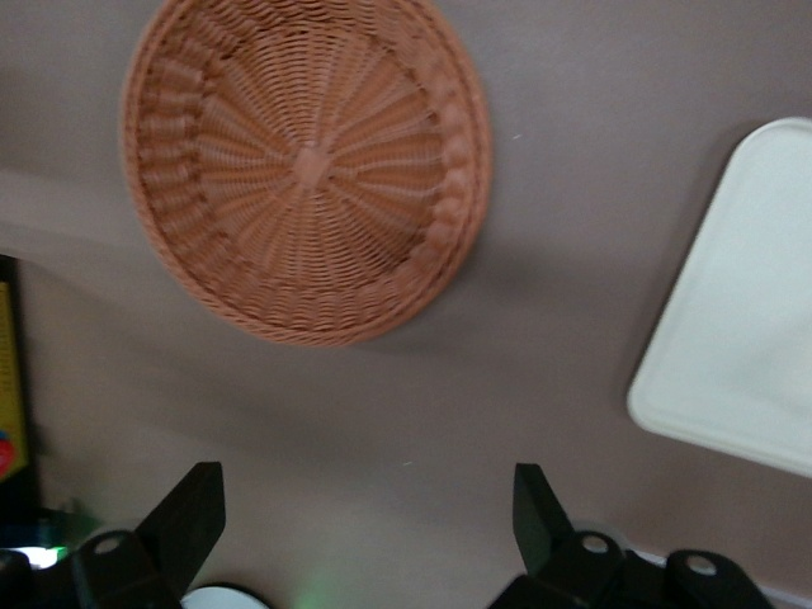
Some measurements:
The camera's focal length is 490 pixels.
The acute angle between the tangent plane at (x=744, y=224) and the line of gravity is 90°.
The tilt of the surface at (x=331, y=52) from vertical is 87°.
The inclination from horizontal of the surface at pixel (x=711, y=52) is 0°.
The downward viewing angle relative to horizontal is 70°.
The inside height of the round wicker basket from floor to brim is 4.2 centimetres.
